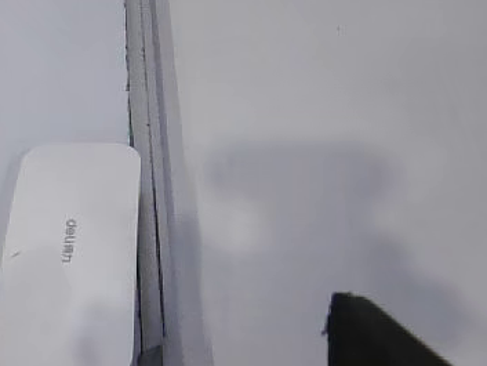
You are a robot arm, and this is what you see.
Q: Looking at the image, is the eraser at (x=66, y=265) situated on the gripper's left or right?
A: Looks like left.
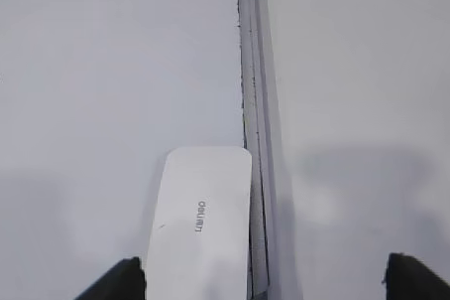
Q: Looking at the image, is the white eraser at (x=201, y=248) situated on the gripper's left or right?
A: Looks like left.
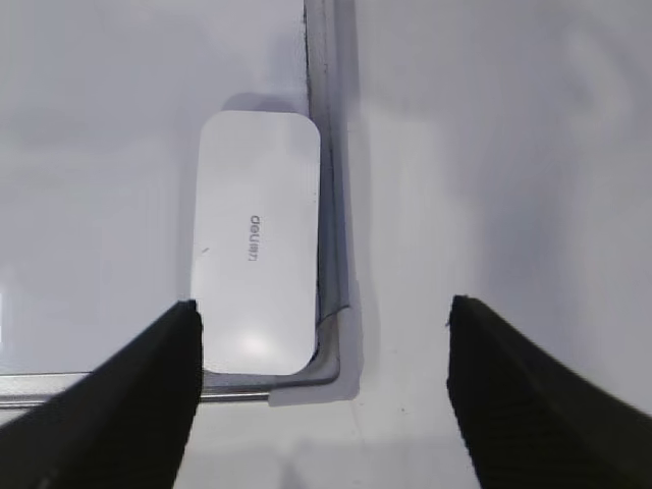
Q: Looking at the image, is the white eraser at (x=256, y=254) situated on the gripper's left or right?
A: Looks like left.
